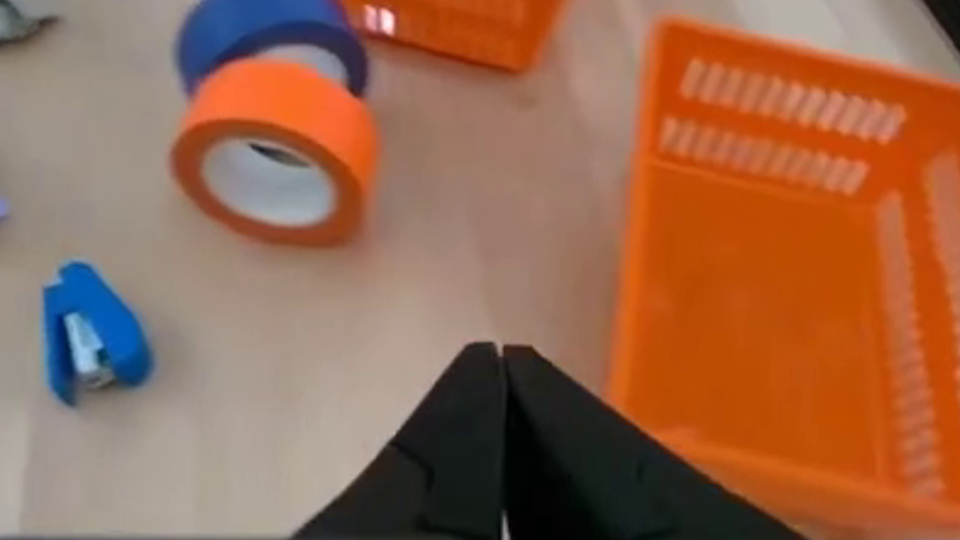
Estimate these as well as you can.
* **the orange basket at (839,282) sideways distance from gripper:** Right 13.4 centimeters
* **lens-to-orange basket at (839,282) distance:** 28.1 centimeters
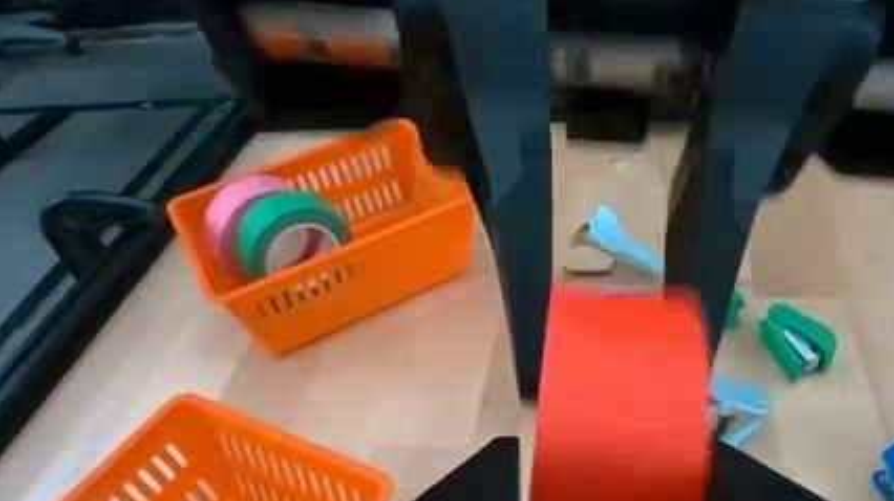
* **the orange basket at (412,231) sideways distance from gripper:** Left 7.8 centimeters
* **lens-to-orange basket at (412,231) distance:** 36.1 centimeters
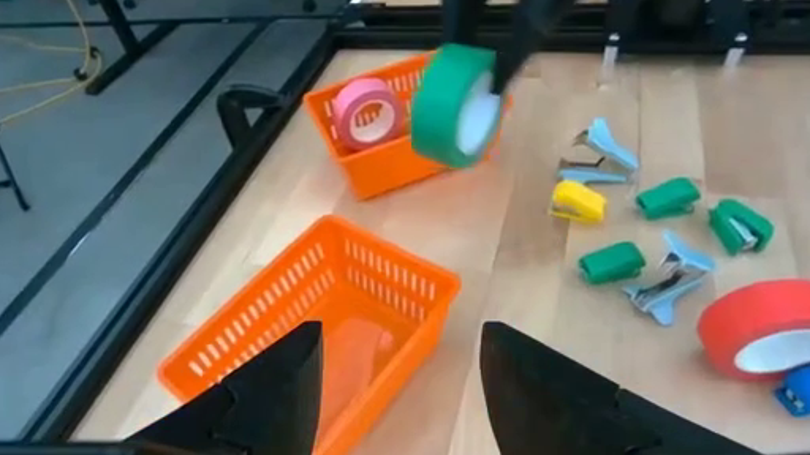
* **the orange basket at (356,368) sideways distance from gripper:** Left 0.8 centimeters
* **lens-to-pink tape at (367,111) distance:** 45.8 centimeters
